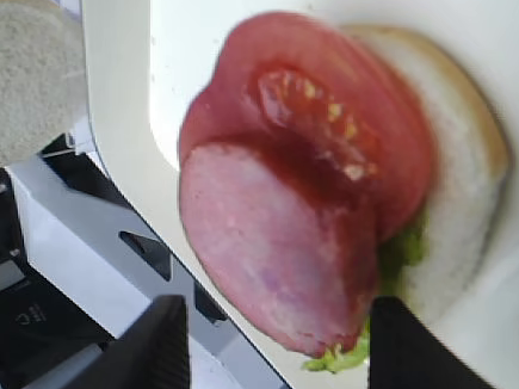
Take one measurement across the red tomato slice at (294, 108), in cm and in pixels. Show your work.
Actual span ≈ 5.8 cm
Edges: (212, 77), (434, 163)
Span in pixels = √((434 − 212)² + (163 − 77)²) = 238 px
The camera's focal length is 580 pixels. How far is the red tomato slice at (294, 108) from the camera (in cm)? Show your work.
Distance = focal length × actual span ÷ span in pixels = 580 × 5.8 ÷ 238 = 14.1 cm
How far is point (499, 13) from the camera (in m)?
0.123
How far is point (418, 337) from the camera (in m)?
0.101
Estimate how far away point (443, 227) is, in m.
0.138
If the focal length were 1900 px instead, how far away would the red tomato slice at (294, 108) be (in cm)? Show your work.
Distance = focal length × actual span ÷ span in pixels = 1900 × 5.8 ÷ 238 = 46.3 cm
